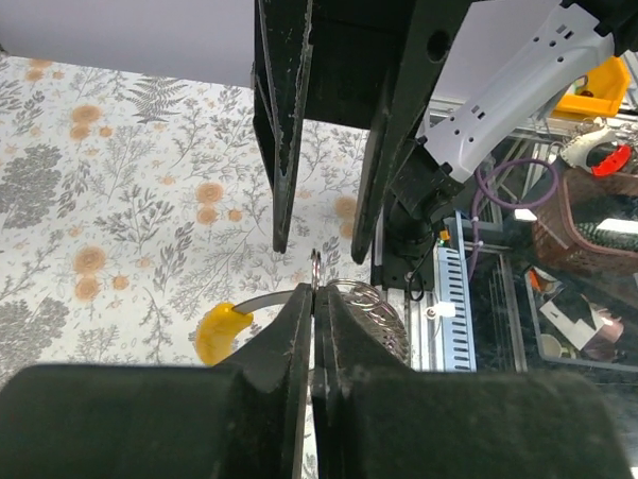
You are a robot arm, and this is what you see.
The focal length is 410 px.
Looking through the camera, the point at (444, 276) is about 0.566 m away.
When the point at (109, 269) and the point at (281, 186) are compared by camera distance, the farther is the point at (109, 269).
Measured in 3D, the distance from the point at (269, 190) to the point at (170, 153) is 0.169 m.
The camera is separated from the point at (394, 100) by 0.142 m.
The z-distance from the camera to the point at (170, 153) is 0.641 m.
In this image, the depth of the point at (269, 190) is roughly 0.619 m.
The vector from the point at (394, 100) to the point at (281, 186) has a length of 0.049 m.
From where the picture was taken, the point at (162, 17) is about 0.697 m away.
